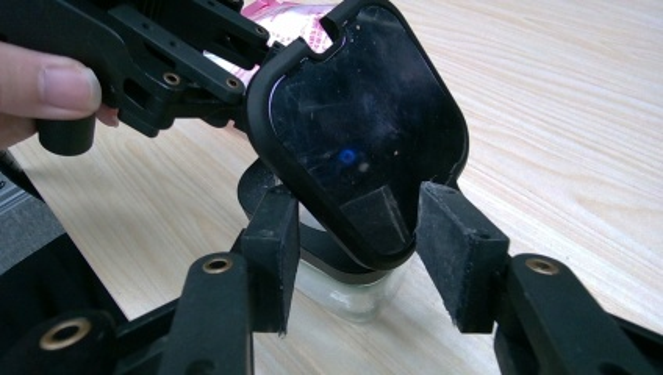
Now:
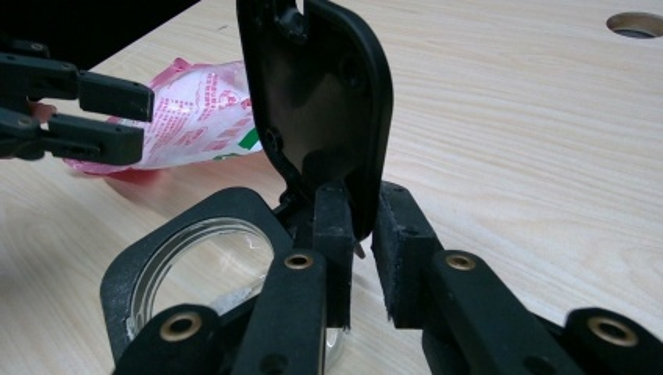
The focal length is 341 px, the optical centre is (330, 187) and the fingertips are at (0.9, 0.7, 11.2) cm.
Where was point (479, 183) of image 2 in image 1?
[577, 164]
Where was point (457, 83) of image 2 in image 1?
[555, 65]
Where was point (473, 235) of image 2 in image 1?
[570, 211]
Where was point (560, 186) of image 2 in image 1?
[661, 180]
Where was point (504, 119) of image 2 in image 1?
[604, 108]
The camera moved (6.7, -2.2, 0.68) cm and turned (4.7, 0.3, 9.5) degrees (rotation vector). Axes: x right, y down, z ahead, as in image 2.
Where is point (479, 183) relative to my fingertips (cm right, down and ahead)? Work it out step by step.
Match in image 1: (577, 164)
Lens distortion: small
Corrected for the turn = (577, 164) rotated by (-4.7, -0.3, -9.5) degrees = (568, 152)
Shift in x = 568 - 479 = 89 px
Pixels from centre = 568 - 330 = 238 px
Depth = (focal length * move right - pixels from centre * move ahead) / shift = (341 * 6.7 - 238 * 0.68) / 89 = (2284.7 - 161.84) / 89 = 2122.86 / 89 = 23.9 cm
Right of the camera = (x - centre x) * depth / focal length = (479 - 330) * 23.9 / 341 = 10.4 cm
Down from the camera = (y - centre y) * depth / focal length = (183 - 187) * 23.9 / 341 = -0.3 cm
Offset = (right, down, depth) - fingertips = (10.4, -0.3, 23.9) - (0.9, 0.7, 11.2) = (9.5, -1.0, 12.7) cm
Would the fingertips close on that exact spot? no
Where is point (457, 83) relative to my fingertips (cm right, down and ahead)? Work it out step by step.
Match in image 1: (555, 65)
Lens distortion: small
Corrected for the turn = (555, 65) rotated by (-4.7, -0.3, -9.5) degrees = (526, 62)
Shift in x = 526 - 457 = 69 px
Pixels from centre = 526 - 330 = 196 px
Depth = (focal length * move right - pixels from centre * move ahead) / shift = (341 * 6.7 - 196 * 0.68) / 69 = (2284.7 - 133.28) / 69 = 2151.42 / 69 = 31.2 cm
Right of the camera = (x - centre x) * depth / focal length = (457 - 330) * 31.2 / 341 = 11.6 cm
Down from the camera = (y - centre y) * depth / focal length = (83 - 187) * 31.2 / 341 = -9.5 cm
Offset = (right, down, depth) - fingertips = (11.6, -9.5, 31.2) - (0.9, 0.7, 11.2) = (10.7, -10.2, 20.0) cm
Would the fingertips close on that exact spot? no
